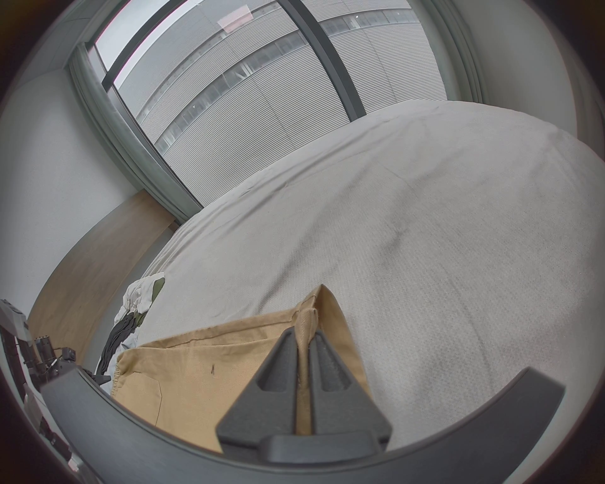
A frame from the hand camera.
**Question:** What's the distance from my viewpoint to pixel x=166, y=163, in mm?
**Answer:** 980 mm

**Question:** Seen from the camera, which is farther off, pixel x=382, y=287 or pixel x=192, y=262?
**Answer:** pixel x=192, y=262

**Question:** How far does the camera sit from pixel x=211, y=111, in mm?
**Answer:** 811 mm

